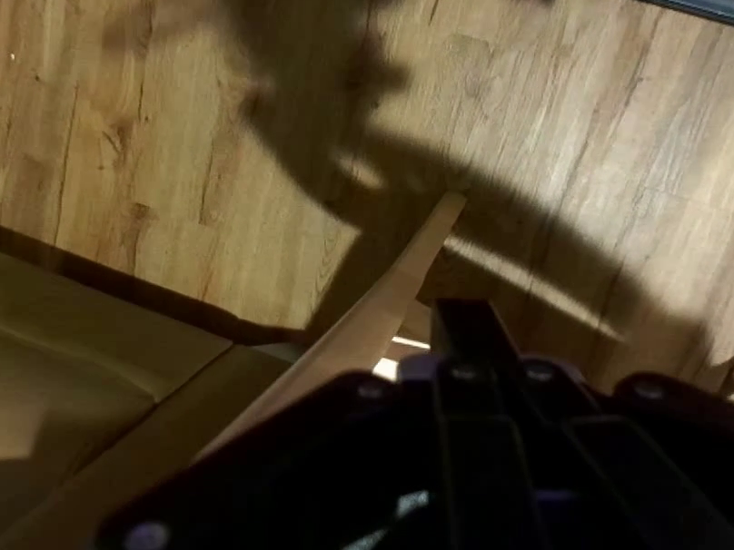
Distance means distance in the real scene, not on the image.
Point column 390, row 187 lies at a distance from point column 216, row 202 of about 0.273 m.
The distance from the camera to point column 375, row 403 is 0.116 m.
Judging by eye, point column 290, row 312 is 1.040 m from the camera.
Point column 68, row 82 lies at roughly 1.031 m from the camera.
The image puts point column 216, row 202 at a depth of 1.023 m.
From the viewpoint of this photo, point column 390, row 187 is 0.964 m away.
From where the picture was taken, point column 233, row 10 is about 0.953 m away.
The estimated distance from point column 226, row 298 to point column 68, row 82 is 0.422 m.
